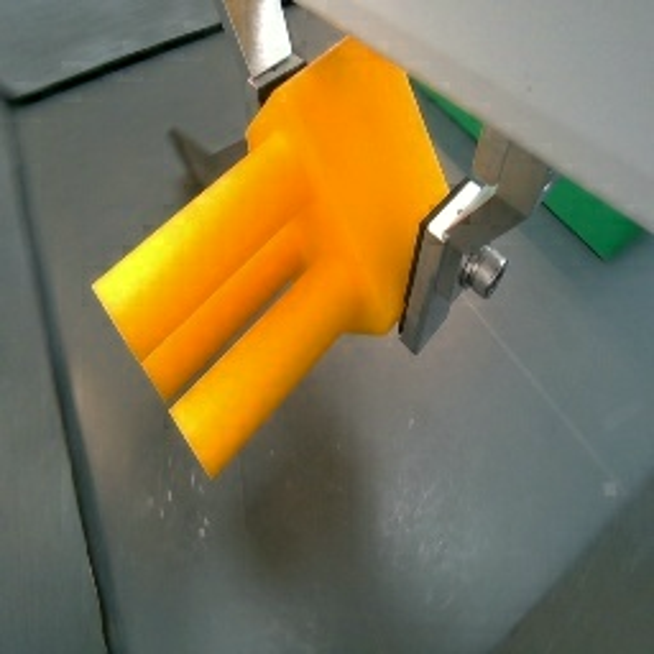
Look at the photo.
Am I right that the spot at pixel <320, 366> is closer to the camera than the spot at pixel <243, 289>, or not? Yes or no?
no
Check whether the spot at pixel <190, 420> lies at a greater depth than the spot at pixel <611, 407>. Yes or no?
no
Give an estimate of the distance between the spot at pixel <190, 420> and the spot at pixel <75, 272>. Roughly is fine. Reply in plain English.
Approximately 24 centimeters.
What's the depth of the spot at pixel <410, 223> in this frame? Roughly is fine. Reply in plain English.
13 centimeters or so.
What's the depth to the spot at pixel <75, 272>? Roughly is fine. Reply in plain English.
I'd estimate 29 centimeters.
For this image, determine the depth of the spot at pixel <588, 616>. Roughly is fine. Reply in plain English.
Approximately 17 centimeters.
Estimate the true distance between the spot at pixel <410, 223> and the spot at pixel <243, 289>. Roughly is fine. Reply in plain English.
Around 6 centimeters, point to point.
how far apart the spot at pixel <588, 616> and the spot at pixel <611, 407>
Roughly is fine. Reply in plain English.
Around 11 centimeters, point to point.
